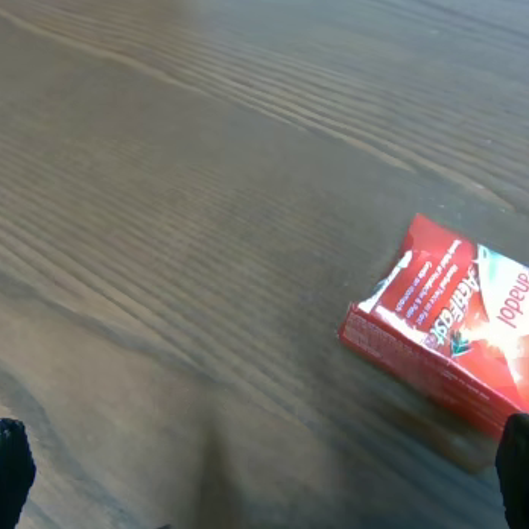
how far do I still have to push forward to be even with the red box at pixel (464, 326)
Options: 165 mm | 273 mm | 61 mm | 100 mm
100 mm
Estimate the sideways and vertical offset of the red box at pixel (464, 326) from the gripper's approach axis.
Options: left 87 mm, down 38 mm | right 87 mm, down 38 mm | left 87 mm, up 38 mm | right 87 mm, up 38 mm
right 87 mm, down 38 mm
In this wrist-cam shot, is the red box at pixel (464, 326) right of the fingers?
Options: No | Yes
Yes
